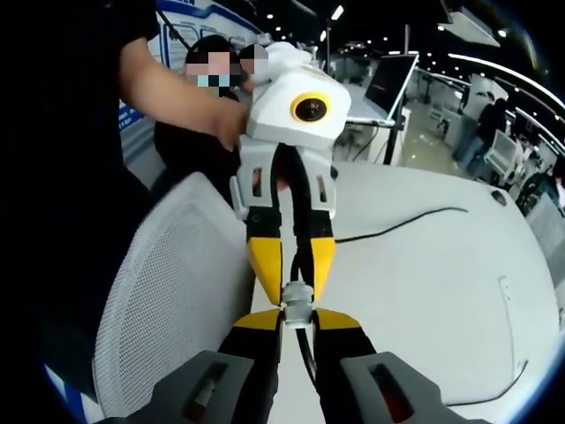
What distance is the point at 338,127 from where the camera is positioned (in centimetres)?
13.1

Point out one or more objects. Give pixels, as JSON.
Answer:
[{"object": "thin black cable", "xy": [306, 349]}]

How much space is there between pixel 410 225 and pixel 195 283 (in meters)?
0.441

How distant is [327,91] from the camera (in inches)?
4.04

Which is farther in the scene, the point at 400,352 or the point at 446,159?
the point at 446,159

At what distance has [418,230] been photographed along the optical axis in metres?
0.351

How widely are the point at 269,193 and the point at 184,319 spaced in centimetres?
22.6

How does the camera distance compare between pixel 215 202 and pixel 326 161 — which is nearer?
pixel 326 161

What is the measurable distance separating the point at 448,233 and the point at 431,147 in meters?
3.400

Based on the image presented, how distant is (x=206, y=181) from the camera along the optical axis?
281 millimetres

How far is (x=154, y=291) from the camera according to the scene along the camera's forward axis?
18.6cm

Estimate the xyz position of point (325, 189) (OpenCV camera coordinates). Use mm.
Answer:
(28, -24, 150)

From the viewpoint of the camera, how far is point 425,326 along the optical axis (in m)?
0.209

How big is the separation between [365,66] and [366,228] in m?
4.324

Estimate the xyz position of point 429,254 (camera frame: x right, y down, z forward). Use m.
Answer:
(0.286, 0.074, 0.304)

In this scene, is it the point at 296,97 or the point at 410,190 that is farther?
the point at 410,190

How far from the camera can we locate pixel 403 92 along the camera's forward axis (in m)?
0.365

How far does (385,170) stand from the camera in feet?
1.712
